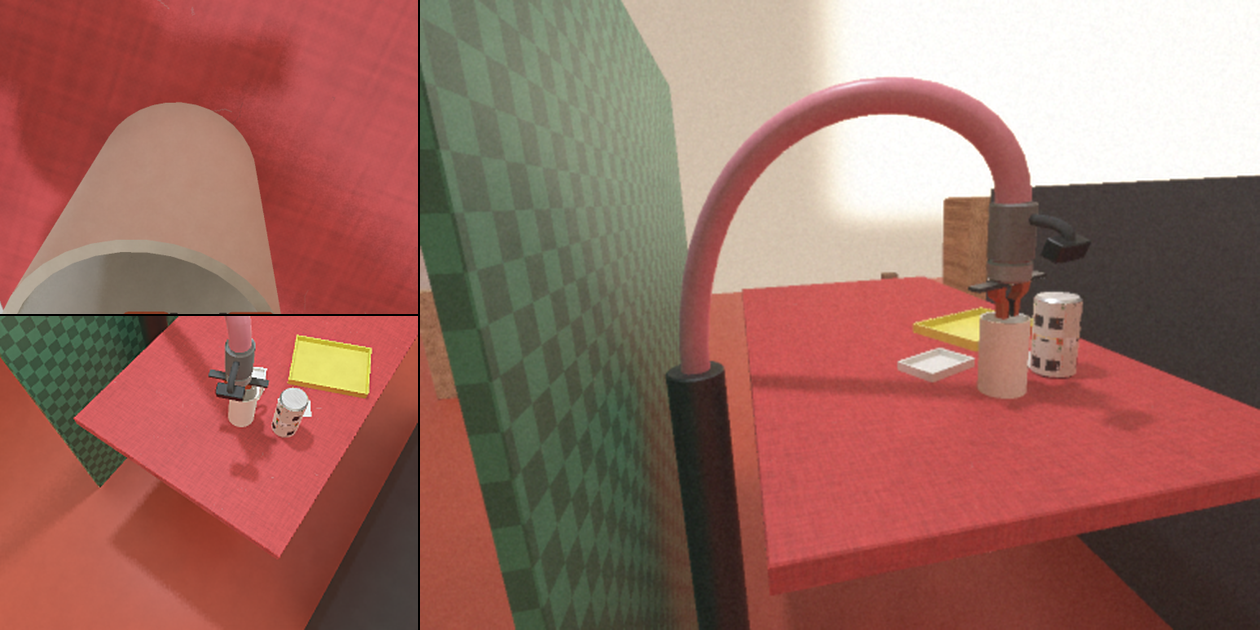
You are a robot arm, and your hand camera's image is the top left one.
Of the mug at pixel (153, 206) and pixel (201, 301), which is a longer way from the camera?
pixel (201, 301)

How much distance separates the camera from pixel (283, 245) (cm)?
22.6

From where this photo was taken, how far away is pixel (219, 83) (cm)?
20.0

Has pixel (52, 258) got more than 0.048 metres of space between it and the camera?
yes

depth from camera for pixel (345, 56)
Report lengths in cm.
19.6

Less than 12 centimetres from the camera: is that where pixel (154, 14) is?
no

